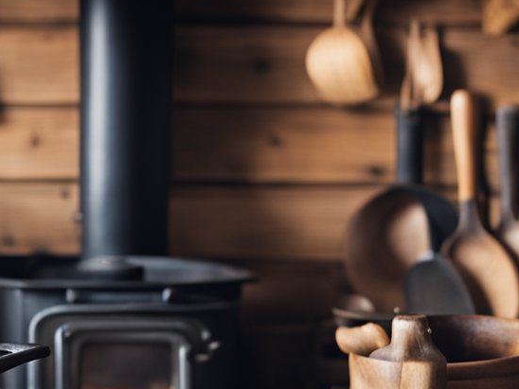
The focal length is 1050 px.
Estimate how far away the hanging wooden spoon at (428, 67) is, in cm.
249.2
